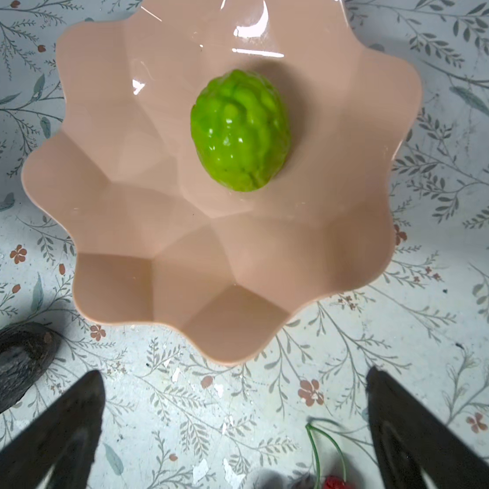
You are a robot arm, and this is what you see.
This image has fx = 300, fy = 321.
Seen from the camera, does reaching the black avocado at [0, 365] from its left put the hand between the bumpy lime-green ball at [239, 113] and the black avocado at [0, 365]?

No

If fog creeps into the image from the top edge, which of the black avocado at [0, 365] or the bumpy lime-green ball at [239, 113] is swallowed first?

The bumpy lime-green ball

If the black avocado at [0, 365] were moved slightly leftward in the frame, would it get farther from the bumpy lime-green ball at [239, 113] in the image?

Yes

